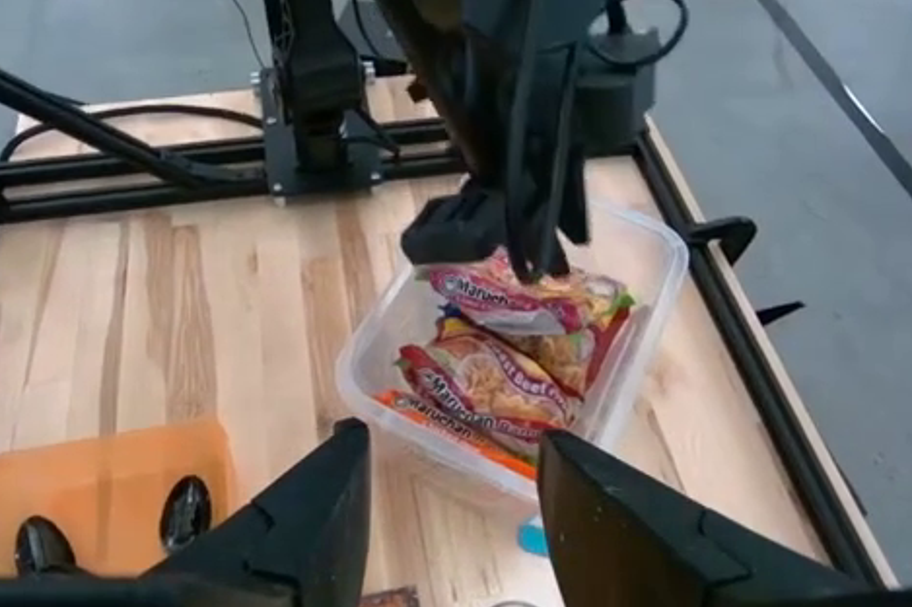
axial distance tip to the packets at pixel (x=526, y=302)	37.6 centimetres
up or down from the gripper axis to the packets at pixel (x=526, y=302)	down
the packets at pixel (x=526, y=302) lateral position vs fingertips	right 8.7 centimetres
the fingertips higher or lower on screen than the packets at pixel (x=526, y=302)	lower
